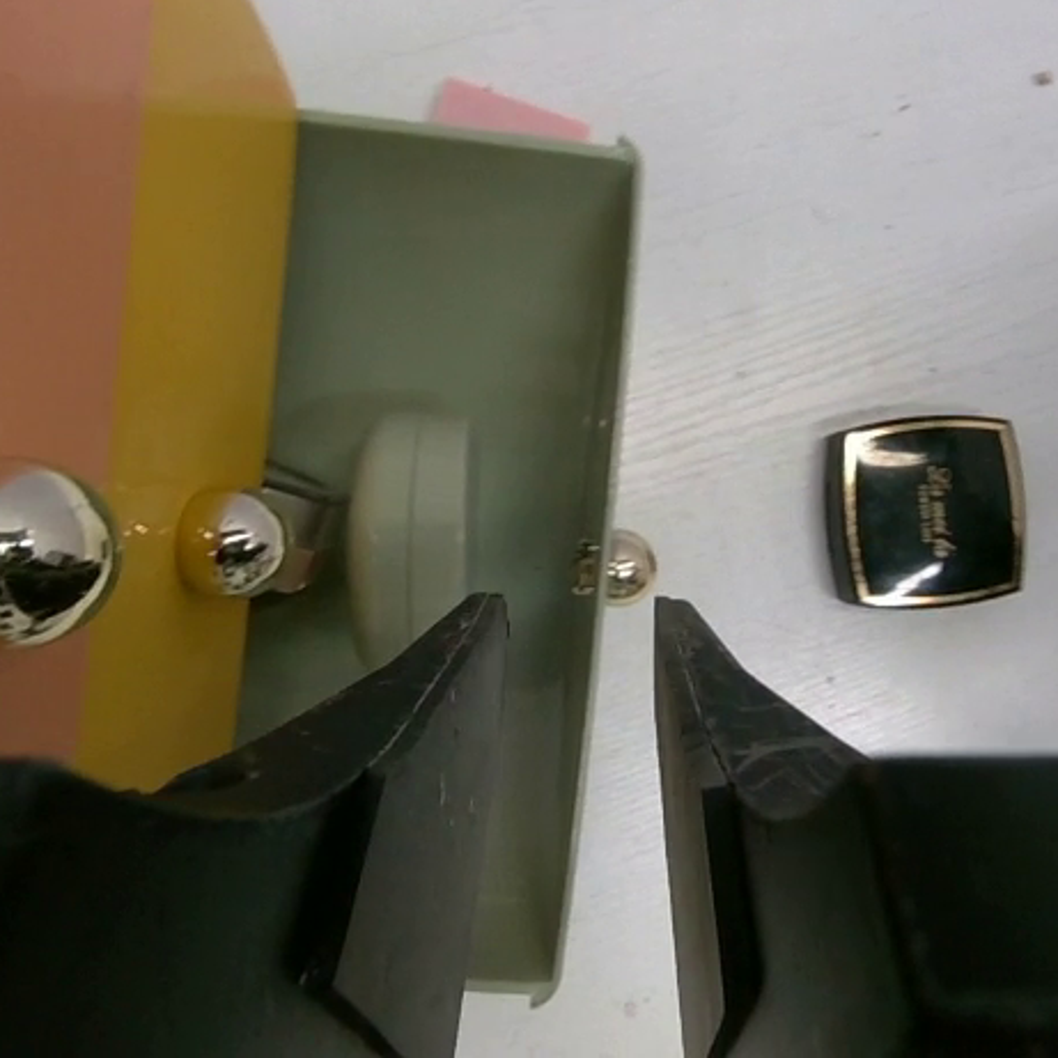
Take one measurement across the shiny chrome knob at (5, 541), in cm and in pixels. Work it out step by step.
Physical size ≈ 2.4 cm
Opposite edges: (5, 460), (5, 646)
Size in the image = 646 - 460 = 186 px
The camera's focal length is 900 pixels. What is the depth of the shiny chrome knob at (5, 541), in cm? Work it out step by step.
Depth = focal length · physical size / size in the image = 900 · 2.4 / 186 = 11.6 cm
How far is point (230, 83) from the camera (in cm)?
19.2
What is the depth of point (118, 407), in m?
0.156
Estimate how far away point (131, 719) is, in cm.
17.2
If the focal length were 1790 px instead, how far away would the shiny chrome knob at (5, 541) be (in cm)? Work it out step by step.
Depth = focal length · physical size / size in the image = 1790 · 2.4 / 186 = 23.1 cm
